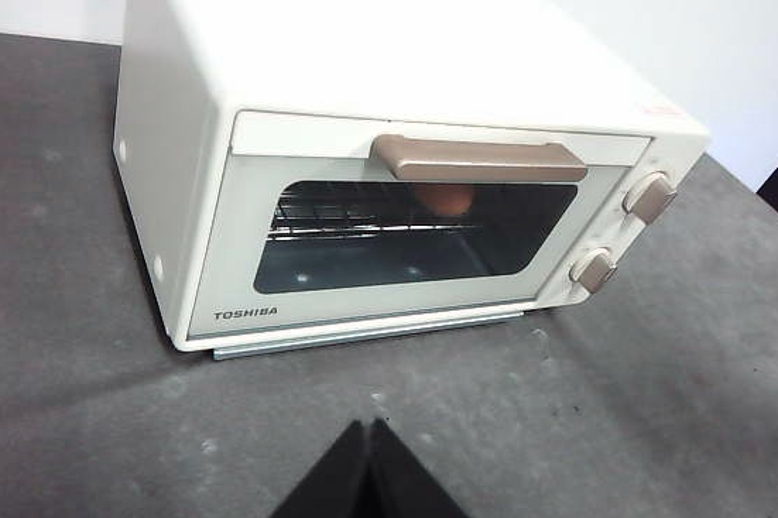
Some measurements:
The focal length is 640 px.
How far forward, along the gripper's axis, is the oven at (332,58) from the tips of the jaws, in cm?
approximately 25 centimetres
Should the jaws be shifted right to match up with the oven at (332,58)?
no
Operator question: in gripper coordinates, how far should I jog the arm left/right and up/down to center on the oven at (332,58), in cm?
2 centimetres left, 6 centimetres up
